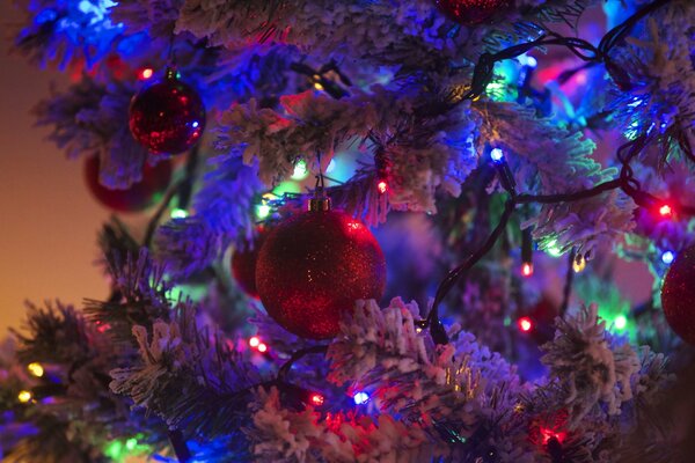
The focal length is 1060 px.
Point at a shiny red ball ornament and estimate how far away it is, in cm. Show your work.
Pixel: (317, 270)
Edges: (275, 320), (360, 222)
Size in pixels = √((360 - 275)² + (320 - 222)²) = 130 px
True size ≈ 5.9 cm
Distance from the camera = focal length · true size / size in pixels = 1060 · 5.9 / 130 = 48.1 cm
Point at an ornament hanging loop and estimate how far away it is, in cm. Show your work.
Pixel: (320, 191)
Edges: (319, 152), (320, 211)
Size in pixels = √((320 - 319)² + (211 - 152)²) = 59 px
True size ≈ 2.8 cm
Distance from the camera = focal length · true size / size in pixels = 1060 · 2.8 / 59 = 50.3 cm
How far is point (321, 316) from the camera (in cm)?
47.7
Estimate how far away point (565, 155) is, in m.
0.494
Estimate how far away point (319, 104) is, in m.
0.476
